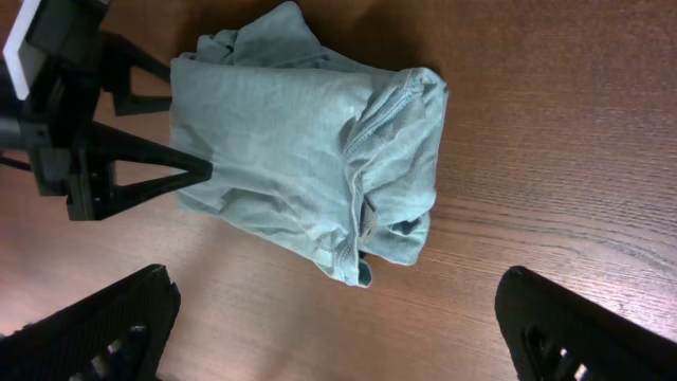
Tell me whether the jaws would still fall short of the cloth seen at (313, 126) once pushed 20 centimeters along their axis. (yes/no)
No.
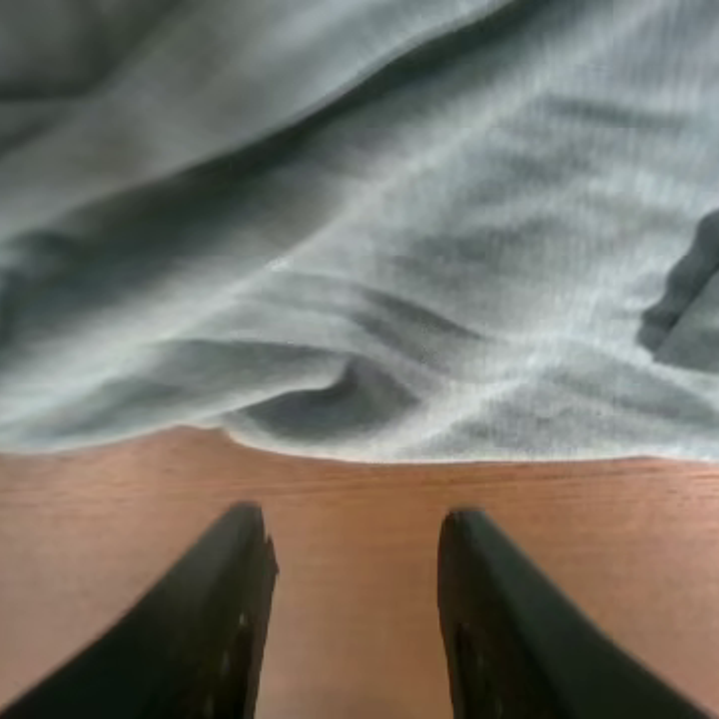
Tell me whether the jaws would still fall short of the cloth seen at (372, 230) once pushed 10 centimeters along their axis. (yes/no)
No.
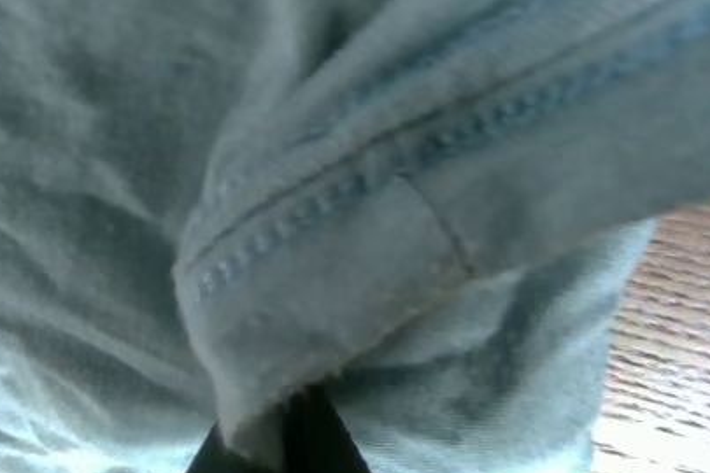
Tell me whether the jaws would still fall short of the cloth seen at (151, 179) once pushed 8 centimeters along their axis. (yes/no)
No.
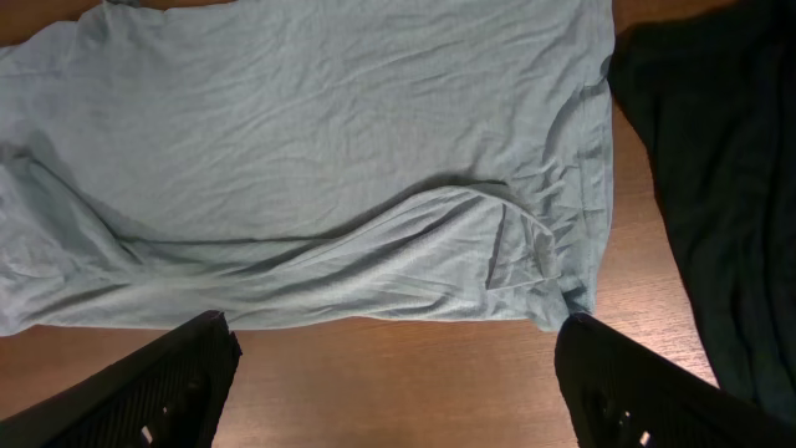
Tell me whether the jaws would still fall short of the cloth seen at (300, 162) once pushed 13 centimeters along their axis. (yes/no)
Yes.
